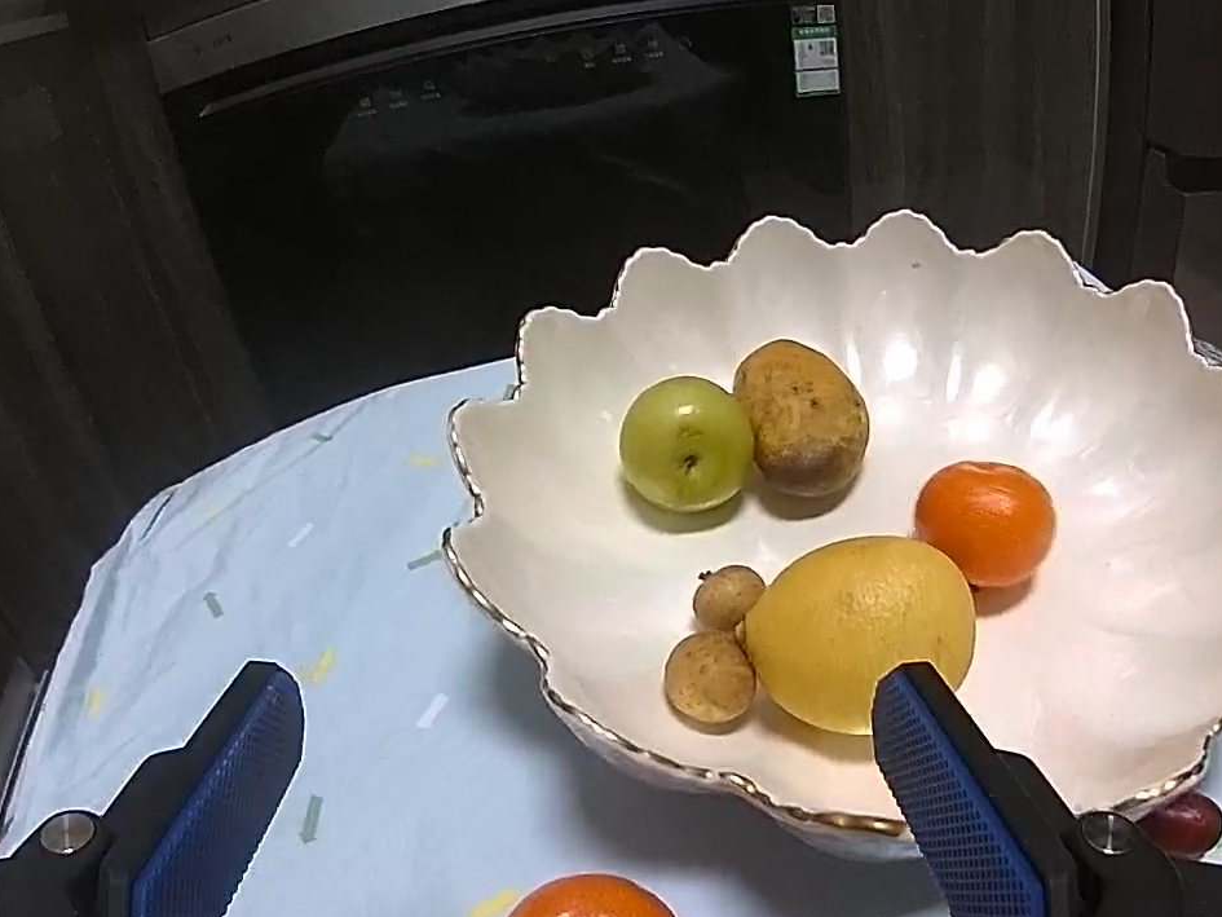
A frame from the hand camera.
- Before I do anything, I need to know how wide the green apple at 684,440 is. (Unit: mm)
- I'd put it at 47 mm.
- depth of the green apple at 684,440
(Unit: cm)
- Around 26.9 cm.
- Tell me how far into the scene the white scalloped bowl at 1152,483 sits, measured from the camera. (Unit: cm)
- Estimated at 24.3 cm.
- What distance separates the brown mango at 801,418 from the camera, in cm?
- 27.7 cm, roughly.
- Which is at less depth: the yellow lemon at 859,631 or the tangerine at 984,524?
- the yellow lemon
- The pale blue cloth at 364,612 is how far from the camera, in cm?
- Its depth is about 28.4 cm.
